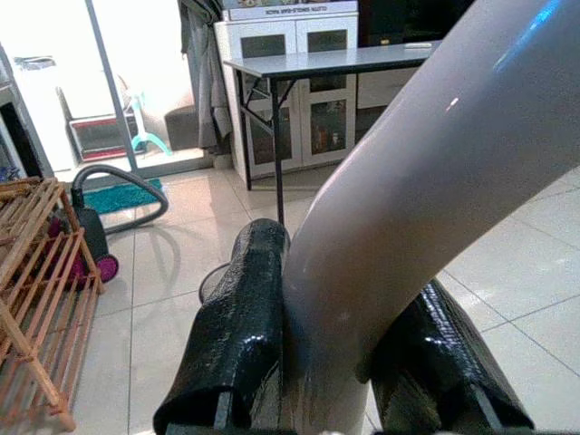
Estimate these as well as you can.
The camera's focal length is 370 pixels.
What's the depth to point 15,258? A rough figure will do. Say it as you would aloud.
Seventy-four centimetres.
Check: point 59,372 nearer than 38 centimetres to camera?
No.
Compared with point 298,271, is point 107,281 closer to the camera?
No.
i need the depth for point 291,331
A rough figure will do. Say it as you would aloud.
Seven centimetres.
